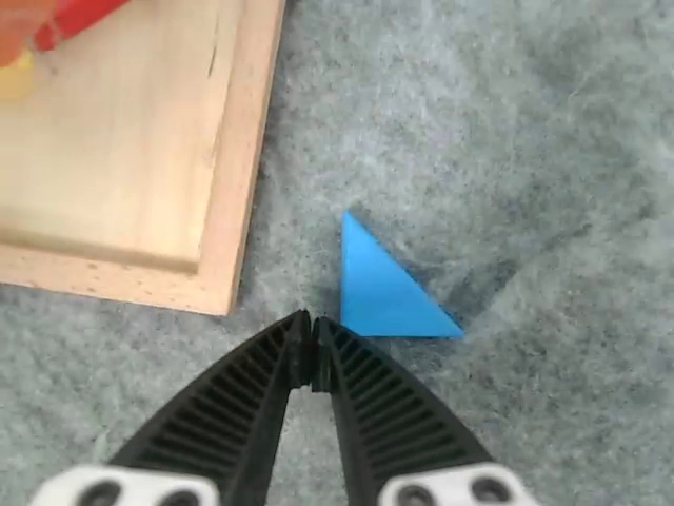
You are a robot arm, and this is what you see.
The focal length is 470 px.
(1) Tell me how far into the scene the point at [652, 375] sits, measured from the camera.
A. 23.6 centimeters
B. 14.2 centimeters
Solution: B
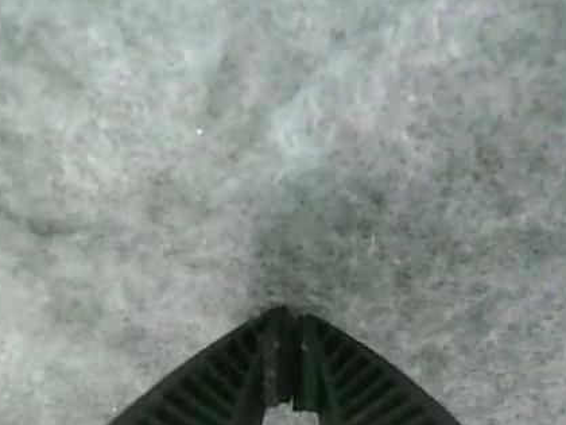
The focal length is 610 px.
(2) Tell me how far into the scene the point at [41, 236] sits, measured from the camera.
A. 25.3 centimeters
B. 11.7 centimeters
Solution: B
